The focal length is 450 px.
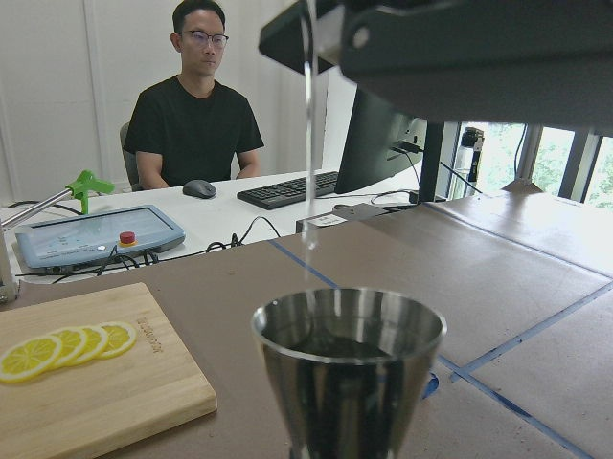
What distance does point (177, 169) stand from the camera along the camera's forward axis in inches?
66.16

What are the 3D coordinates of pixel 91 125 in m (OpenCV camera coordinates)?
(-1.109, -0.547, 2.288)

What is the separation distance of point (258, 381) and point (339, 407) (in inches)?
11.52

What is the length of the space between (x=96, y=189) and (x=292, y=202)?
510mm

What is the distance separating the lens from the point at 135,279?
61.2 cm

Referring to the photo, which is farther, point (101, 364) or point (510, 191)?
point (510, 191)

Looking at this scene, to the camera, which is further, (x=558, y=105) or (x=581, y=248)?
(x=581, y=248)

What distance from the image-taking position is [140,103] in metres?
1.607

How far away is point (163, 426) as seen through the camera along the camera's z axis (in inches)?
14.67

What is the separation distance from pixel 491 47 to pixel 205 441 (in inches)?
14.86

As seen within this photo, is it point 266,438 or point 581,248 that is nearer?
point 266,438

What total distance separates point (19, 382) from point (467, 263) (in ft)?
2.045

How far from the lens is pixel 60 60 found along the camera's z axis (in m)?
2.110

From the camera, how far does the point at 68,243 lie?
34.76 inches

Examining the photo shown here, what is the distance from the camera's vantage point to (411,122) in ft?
3.534

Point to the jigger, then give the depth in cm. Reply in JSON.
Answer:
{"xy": [350, 367], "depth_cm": 16.2}

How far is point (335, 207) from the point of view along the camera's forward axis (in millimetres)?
1108

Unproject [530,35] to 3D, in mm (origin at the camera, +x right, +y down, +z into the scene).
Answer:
(35, -31, 70)
